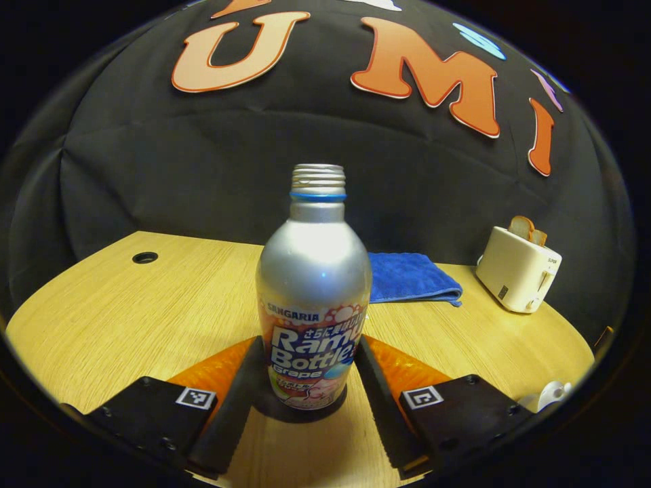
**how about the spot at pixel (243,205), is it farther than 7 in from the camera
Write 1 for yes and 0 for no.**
1

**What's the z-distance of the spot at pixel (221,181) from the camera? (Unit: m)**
0.361 m

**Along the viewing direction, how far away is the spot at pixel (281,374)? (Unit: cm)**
10.9 cm

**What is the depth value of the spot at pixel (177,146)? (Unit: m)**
0.309 m

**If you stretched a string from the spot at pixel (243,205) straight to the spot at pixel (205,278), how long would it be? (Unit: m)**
0.177 m

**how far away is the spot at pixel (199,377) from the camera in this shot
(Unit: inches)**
3.0 in

